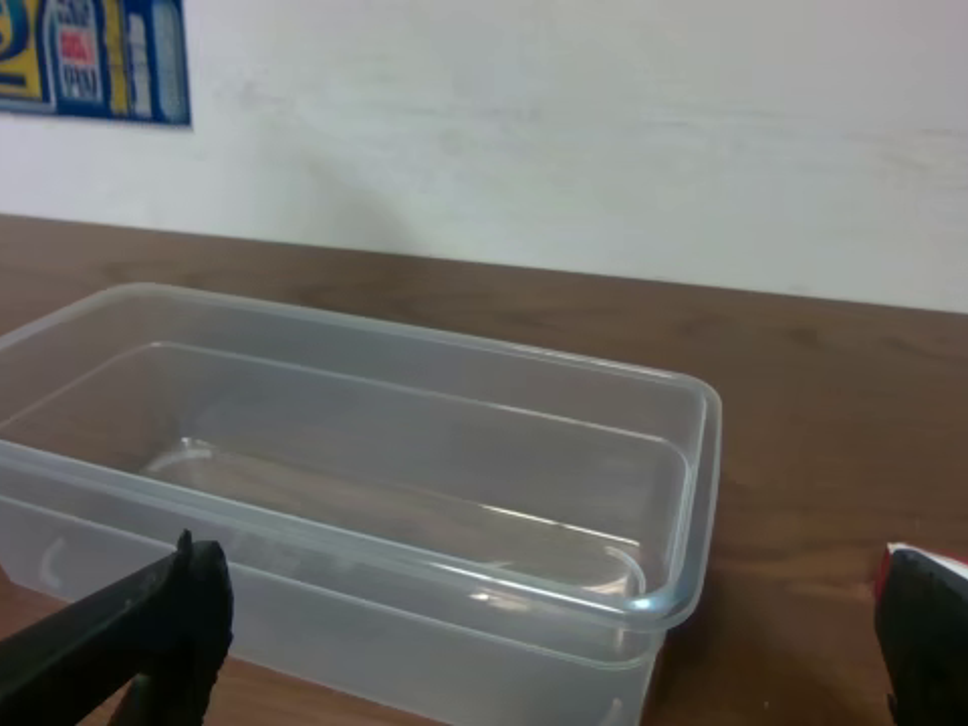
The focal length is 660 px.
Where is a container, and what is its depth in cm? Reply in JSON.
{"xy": [448, 485], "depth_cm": 34.9}
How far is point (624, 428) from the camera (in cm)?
30.0
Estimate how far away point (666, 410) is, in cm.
28.7
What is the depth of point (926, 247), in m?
0.55
